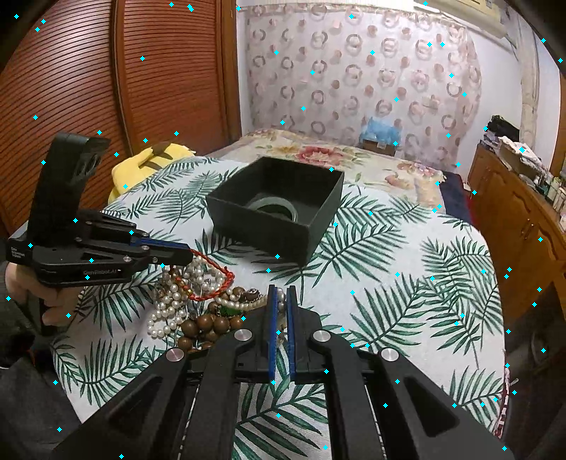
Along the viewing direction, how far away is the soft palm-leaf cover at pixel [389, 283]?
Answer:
Close to 207 mm.
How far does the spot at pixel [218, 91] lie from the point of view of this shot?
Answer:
Its depth is about 1126 mm.
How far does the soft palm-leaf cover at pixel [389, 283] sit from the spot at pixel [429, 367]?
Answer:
It comes to 101 mm.
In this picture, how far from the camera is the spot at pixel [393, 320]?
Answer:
About 176 mm.
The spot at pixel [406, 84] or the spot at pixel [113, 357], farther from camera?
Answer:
The spot at pixel [406, 84] is further.
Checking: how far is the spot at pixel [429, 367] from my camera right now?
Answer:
Somewhere near 135 mm.
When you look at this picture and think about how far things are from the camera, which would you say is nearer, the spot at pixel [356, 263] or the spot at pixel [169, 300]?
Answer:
The spot at pixel [169, 300].
